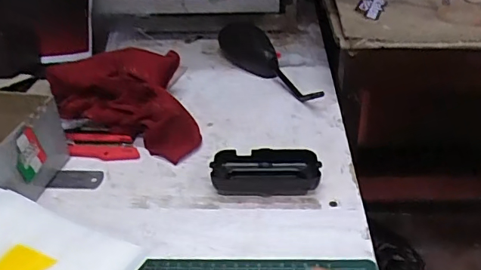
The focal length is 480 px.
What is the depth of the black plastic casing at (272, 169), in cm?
51.3
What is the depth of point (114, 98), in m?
0.57
